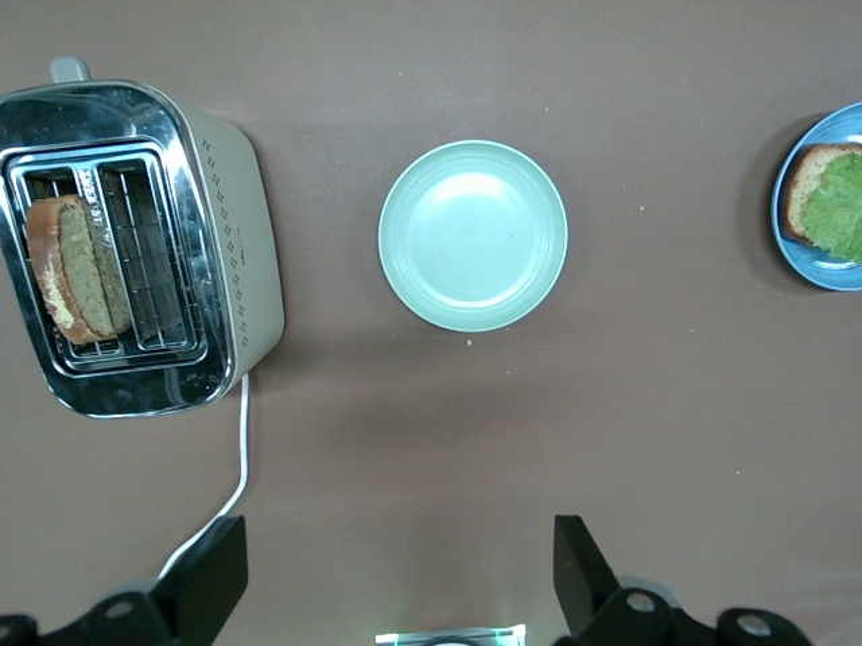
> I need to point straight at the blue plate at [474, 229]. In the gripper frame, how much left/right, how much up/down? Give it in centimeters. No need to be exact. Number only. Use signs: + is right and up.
[5, 13]
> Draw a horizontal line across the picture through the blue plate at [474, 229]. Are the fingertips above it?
no
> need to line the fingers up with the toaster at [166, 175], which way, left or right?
left
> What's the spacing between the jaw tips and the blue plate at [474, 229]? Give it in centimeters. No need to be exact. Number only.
44
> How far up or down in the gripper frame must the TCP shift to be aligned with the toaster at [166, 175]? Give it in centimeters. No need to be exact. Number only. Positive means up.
15
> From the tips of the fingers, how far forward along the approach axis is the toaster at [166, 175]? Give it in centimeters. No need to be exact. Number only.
22
